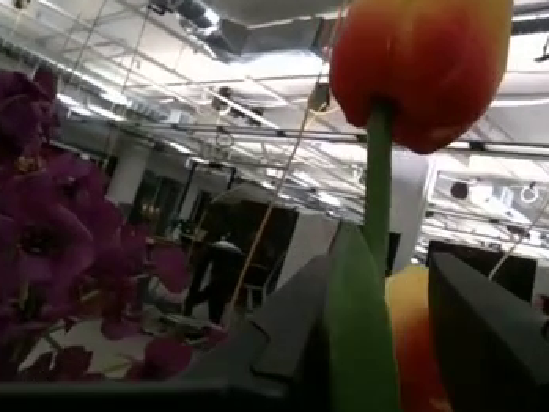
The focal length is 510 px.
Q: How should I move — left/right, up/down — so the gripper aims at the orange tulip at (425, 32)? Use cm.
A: right: 0.6, up: 5.0
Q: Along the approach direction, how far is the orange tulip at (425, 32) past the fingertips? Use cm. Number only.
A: 0.6
